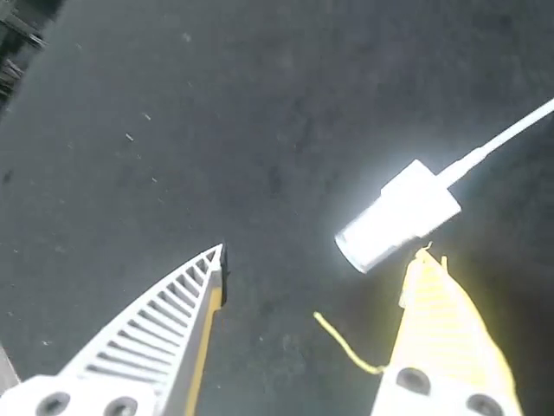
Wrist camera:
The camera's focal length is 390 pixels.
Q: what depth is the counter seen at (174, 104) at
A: Approx. 10.1 inches
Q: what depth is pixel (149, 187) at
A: Approx. 9.6 inches
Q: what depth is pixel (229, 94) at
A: Approx. 9.1 inches
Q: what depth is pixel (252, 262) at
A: Approx. 7.3 inches
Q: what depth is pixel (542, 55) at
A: Approx. 6.0 inches
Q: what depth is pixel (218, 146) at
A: Approx. 8.7 inches
